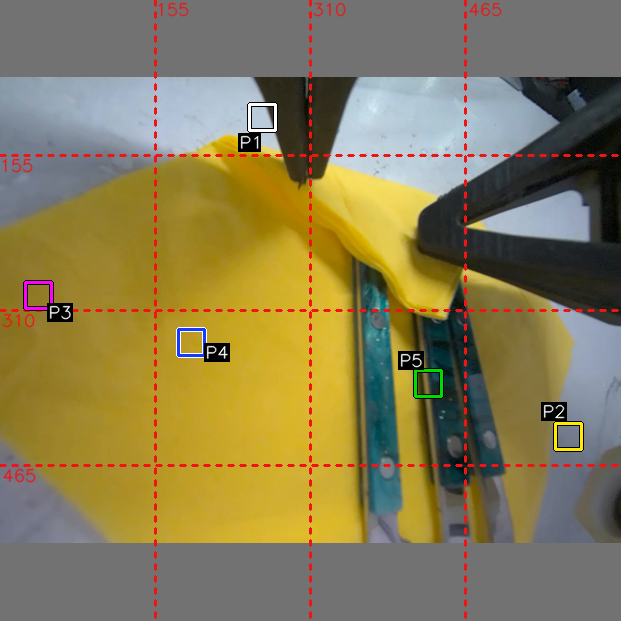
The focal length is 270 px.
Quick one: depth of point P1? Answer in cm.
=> 11.8 centimeters.
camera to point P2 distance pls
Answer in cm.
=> 14.0 centimeters, roughly.
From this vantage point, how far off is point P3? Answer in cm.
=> 6.6 centimeters, roughly.
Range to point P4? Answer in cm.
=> Close to 7.6 centimeters.
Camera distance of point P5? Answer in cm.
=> Approximately 10.0 centimeters.
